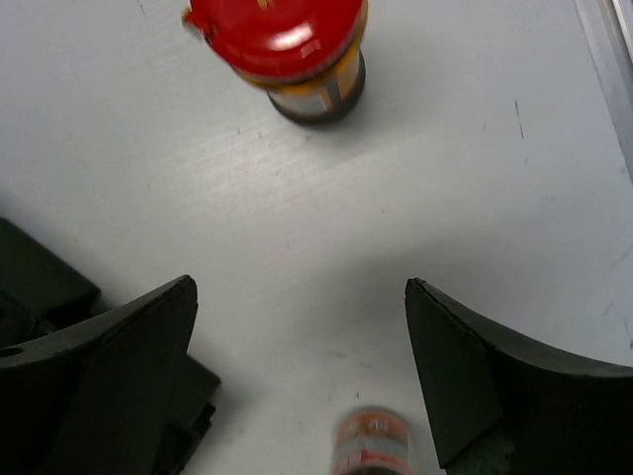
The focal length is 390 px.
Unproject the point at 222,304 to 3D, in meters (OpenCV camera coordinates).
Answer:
(-0.073, 0.047, 0.299)

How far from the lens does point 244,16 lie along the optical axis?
14.0 centimetres

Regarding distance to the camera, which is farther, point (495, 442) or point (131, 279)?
point (131, 279)

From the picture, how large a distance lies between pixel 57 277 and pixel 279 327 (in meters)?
0.166

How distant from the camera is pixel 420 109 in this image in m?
0.264

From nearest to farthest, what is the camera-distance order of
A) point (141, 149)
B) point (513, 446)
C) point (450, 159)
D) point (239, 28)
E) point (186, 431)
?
point (513, 446), point (239, 28), point (186, 431), point (450, 159), point (141, 149)

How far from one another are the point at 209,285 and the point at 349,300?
108 millimetres

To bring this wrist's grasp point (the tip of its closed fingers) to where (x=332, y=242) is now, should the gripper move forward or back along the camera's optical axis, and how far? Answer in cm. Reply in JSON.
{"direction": "forward", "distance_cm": 13.4}

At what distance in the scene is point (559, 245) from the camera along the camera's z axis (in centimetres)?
26.5

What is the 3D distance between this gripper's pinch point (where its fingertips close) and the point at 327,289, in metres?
0.141

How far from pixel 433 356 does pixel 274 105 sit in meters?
0.209

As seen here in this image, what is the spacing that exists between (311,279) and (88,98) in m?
0.216

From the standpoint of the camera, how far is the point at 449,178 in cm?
26.8

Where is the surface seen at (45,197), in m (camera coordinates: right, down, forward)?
(-0.215, -0.036, 0.303)

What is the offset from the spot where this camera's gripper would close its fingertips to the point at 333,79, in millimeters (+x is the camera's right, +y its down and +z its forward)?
(14, -91, 27)

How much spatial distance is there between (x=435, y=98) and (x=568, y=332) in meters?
0.189

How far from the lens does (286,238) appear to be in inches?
11.29

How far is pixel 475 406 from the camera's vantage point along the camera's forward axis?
85mm

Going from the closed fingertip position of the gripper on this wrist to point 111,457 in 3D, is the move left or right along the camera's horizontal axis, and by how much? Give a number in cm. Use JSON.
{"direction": "left", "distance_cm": 4.1}

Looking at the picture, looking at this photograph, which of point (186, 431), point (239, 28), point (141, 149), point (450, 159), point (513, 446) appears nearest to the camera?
point (513, 446)

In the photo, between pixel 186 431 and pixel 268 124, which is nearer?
pixel 186 431

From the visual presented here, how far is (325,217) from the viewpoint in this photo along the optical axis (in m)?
0.281

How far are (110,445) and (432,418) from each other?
8.6 cm

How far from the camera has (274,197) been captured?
28.3 cm

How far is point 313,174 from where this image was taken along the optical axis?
278 millimetres

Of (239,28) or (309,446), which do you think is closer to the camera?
(239,28)

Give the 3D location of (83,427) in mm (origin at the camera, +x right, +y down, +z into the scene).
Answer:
(-47, 37, 78)
